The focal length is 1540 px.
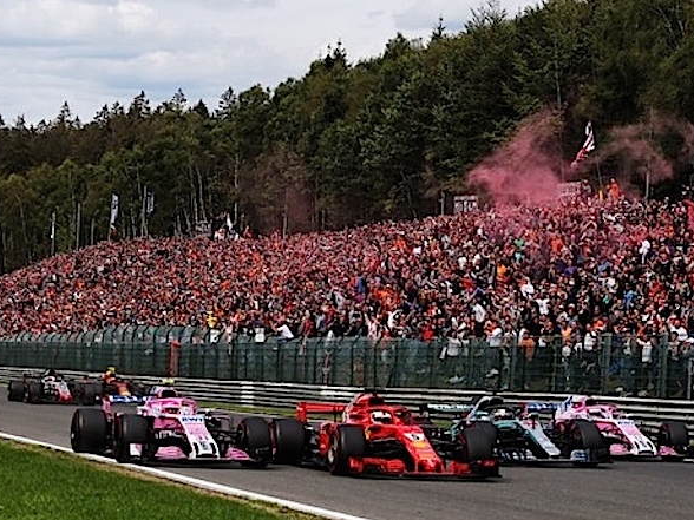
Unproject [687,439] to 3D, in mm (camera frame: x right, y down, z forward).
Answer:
(5063, 2667, 22805)

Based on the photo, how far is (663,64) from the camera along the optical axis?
53418 mm

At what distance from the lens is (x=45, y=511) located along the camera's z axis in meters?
14.1

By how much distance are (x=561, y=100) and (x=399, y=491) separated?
154ft

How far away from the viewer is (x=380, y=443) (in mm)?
19561

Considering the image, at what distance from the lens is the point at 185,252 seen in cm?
6991

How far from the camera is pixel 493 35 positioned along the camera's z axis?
70.3m

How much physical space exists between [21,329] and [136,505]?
6129 cm

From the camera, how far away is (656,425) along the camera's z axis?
1068 inches

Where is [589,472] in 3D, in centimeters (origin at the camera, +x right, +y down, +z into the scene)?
(325, 285, 2058)

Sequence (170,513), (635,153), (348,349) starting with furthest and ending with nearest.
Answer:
(635,153) > (348,349) > (170,513)

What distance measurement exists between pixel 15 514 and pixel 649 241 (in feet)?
67.9

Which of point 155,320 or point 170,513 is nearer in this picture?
point 170,513

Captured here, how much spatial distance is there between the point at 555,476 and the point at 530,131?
43243 millimetres

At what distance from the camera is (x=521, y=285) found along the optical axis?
33639 millimetres

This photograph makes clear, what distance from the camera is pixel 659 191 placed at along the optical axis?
5407cm

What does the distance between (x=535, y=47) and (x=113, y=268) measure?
80.3ft

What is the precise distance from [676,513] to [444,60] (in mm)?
60888

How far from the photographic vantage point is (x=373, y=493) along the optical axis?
17.1 metres

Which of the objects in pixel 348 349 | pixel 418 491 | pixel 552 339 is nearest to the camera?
pixel 418 491

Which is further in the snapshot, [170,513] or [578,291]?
[578,291]

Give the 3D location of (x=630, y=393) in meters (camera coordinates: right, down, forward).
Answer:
(5.19, 2.44, 28.04)

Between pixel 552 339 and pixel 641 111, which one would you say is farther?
pixel 641 111
